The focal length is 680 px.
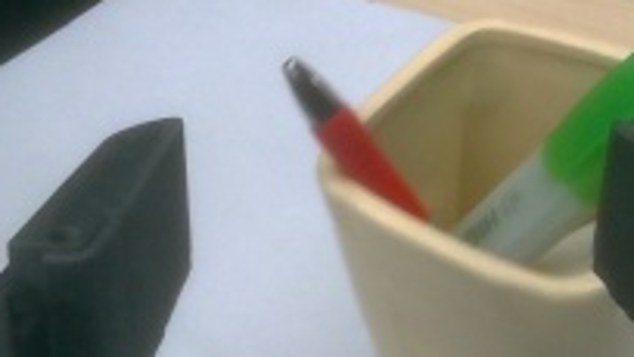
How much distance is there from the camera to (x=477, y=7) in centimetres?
43.4

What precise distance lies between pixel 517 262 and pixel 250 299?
0.437 ft

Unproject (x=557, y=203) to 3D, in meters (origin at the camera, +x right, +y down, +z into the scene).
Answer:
(0.062, 0.006, 0.174)

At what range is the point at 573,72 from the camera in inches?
7.54

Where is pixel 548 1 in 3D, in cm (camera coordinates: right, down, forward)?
(15.0, -11.5, 42.6)

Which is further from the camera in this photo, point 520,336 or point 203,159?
point 203,159

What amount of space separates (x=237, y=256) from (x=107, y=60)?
20.6 centimetres

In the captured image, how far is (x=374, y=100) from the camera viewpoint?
0.187m

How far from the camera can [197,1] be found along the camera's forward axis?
0.476 metres

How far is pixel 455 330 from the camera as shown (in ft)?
0.555

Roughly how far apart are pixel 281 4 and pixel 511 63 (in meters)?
0.272

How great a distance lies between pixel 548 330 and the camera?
0.144m

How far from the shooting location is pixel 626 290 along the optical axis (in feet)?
0.312

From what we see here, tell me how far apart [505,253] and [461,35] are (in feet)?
0.213

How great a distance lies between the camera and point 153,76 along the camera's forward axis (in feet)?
1.378

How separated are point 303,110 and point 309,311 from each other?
0.448 feet

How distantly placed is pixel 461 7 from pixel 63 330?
40.8cm

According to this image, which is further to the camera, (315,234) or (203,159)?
(203,159)

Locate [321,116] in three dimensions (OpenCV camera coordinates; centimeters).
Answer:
(0.1, -1.5, 16.1)

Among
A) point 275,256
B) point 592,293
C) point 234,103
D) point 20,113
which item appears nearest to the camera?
point 592,293

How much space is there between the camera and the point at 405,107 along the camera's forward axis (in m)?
0.195

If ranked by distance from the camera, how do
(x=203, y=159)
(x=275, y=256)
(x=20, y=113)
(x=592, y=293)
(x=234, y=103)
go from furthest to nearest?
(x=20, y=113), (x=234, y=103), (x=203, y=159), (x=275, y=256), (x=592, y=293)
